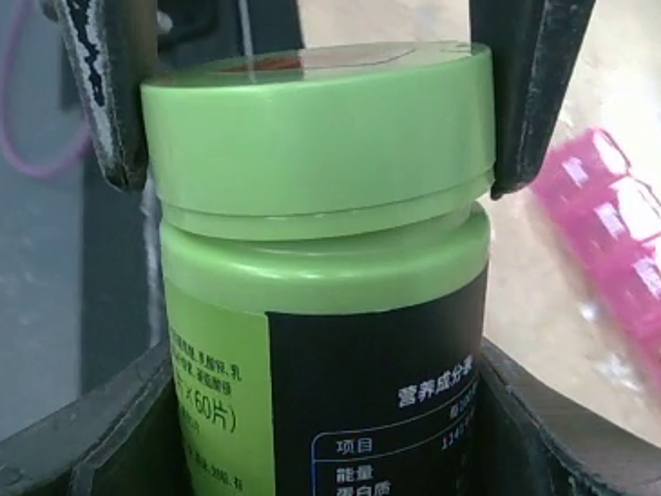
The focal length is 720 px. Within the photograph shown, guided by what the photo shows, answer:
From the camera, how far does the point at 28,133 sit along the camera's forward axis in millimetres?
463

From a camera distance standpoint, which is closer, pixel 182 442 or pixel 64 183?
pixel 182 442

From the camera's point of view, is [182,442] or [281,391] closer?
[281,391]

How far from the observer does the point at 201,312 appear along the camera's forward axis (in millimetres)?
93

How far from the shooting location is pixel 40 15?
0.503m

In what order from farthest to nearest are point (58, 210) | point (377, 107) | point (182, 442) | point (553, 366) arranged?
point (58, 210) > point (553, 366) > point (182, 442) > point (377, 107)

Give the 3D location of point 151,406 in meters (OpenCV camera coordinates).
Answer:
(-0.025, 0.022, 0.099)

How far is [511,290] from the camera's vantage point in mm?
318

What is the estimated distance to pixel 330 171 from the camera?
0.081 meters

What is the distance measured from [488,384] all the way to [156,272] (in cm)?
29.7

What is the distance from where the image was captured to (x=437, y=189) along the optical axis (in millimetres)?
87

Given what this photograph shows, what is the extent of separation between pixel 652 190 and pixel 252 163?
274 mm

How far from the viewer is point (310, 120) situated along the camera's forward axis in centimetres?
8.0

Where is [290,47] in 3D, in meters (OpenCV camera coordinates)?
(-0.023, -0.116, 0.417)

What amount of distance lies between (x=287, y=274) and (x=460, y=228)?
2.5 centimetres

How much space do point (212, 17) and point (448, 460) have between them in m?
0.388

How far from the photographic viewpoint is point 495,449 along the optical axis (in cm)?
10.8

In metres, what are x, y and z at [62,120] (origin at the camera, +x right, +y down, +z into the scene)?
(-0.171, -0.081, 0.455)

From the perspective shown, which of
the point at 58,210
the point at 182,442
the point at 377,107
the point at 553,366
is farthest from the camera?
the point at 58,210

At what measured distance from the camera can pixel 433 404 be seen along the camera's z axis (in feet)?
0.320

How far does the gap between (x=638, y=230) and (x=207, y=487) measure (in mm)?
232

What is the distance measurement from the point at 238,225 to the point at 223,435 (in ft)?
0.104

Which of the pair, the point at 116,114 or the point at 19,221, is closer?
the point at 116,114
